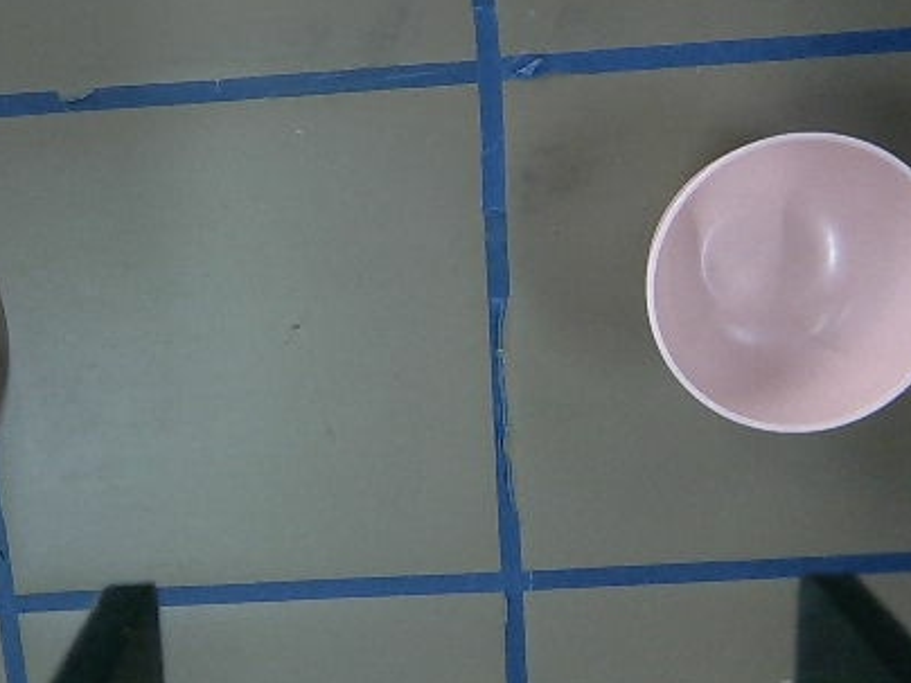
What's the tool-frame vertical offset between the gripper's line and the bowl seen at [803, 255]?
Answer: up by 1.5 centimeters
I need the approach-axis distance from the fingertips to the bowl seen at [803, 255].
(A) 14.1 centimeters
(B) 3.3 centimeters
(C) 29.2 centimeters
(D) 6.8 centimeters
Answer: (C)
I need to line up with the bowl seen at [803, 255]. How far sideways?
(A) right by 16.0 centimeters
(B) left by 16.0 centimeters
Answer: (A)
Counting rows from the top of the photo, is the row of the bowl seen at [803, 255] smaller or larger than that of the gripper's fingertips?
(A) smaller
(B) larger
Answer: (A)
